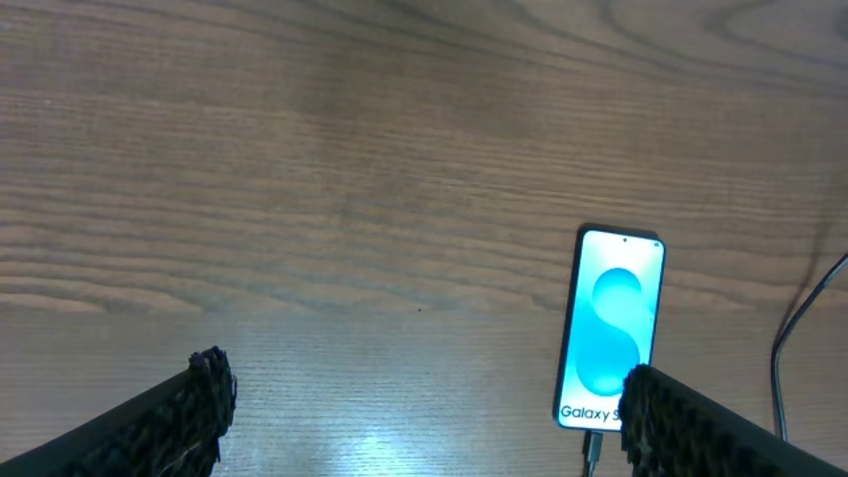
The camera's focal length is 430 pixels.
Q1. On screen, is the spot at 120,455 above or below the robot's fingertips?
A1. below

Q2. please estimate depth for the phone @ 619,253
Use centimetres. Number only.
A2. 34.2

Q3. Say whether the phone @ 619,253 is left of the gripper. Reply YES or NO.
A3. NO

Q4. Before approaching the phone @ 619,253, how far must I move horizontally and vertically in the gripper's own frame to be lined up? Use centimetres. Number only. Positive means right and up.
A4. (15.3, -8.9)

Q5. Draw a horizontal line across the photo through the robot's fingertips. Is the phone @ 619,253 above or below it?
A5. above

